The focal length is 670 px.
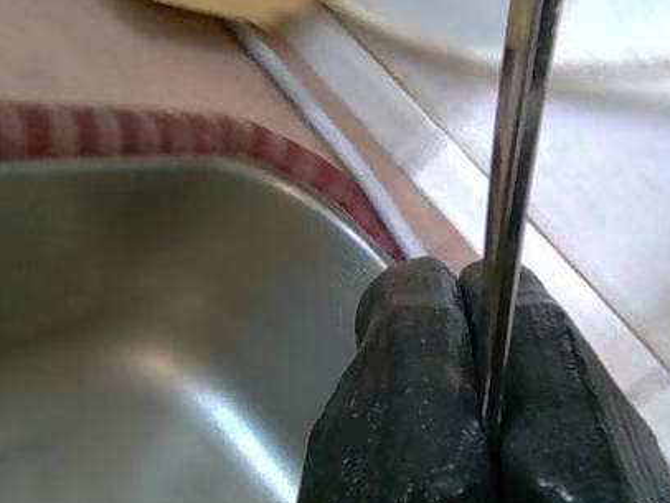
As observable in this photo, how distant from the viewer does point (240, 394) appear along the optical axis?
1.178ft

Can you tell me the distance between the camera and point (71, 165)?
0.747 feet

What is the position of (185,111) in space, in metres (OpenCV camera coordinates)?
(-0.062, -0.059, 0.280)

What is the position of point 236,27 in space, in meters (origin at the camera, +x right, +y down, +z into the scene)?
(-0.054, -0.125, 0.367)

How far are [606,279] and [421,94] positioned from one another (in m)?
0.154

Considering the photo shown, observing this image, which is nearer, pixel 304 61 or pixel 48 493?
pixel 48 493

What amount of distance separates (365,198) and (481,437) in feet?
0.921

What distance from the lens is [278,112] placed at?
1.119 ft

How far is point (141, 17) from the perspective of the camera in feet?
1.027

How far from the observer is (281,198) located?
31.6 cm

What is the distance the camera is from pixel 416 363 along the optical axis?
0.214 feet

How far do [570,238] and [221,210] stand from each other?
0.640ft

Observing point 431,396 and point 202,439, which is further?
point 202,439

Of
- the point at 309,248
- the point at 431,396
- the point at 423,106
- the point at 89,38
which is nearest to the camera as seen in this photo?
the point at 431,396

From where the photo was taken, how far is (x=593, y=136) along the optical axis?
35.0cm

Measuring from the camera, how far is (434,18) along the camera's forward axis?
1.251ft

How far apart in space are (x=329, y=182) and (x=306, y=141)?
27 millimetres
